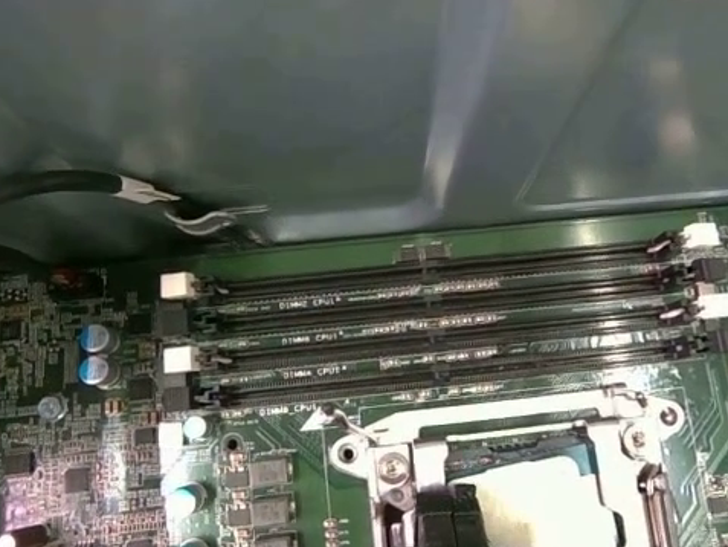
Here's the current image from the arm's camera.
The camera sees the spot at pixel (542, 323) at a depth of 7.0 inches.
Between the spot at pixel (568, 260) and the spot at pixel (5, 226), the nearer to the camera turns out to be the spot at pixel (5, 226).
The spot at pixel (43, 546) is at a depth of 6.6 inches.
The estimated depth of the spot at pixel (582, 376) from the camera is 6.8 inches.
